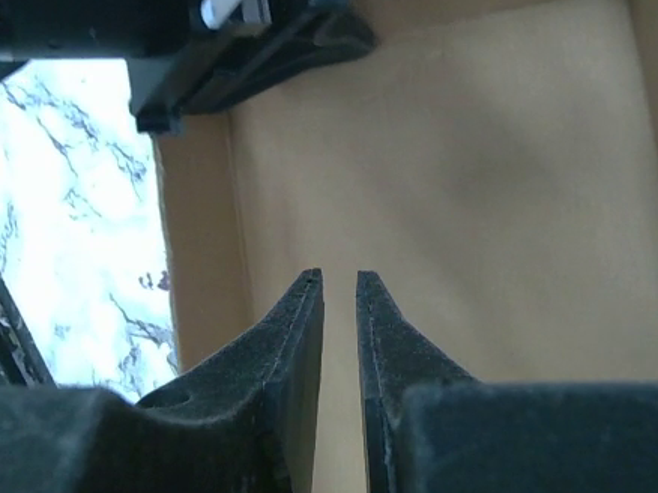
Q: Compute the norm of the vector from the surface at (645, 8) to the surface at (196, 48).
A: Approximately 15.2 cm.
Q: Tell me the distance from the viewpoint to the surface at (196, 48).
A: 14.6 cm.
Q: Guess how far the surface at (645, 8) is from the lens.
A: Approximately 19.0 cm.
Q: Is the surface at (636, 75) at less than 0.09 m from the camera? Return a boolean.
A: false
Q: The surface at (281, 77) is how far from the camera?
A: 23.2 cm, roughly.
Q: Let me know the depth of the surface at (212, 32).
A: Somewhere near 13.9 cm.
